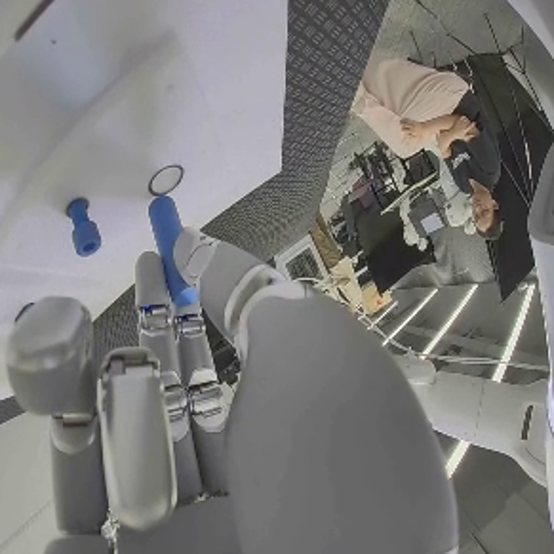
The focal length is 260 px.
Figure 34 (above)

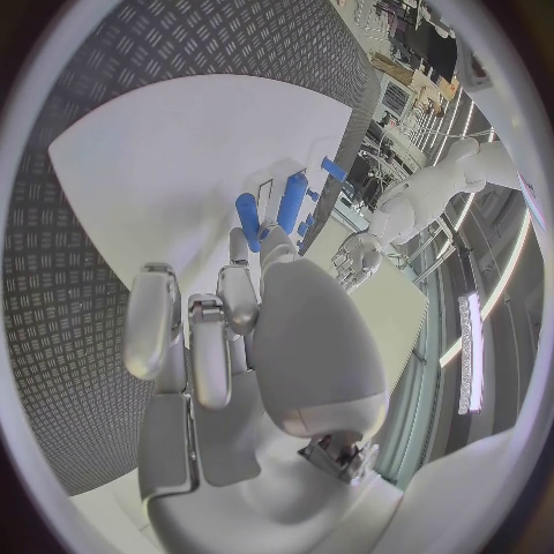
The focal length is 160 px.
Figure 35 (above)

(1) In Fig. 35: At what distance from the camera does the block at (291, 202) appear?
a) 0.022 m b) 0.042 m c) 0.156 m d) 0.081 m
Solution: c
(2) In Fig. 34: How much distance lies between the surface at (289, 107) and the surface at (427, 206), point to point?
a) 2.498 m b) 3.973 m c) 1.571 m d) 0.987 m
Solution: a
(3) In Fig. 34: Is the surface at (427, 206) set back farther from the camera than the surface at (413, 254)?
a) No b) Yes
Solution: a
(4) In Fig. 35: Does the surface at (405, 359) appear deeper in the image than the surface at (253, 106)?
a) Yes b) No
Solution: a
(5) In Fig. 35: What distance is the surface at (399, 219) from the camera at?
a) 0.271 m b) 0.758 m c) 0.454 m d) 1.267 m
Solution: a
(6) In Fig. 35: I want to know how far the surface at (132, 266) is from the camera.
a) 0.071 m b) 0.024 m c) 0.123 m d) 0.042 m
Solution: a
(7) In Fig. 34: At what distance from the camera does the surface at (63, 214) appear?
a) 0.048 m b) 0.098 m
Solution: b
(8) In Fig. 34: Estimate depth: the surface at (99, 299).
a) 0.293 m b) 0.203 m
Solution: b
